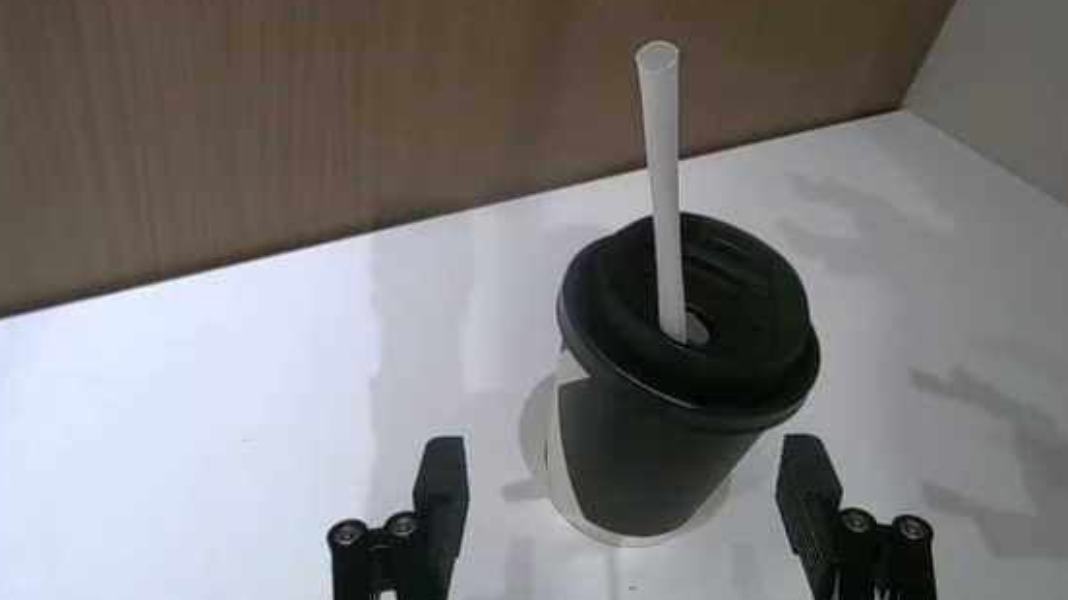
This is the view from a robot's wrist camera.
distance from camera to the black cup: 22.9 cm
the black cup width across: 8.0 cm
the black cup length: 12.1 cm
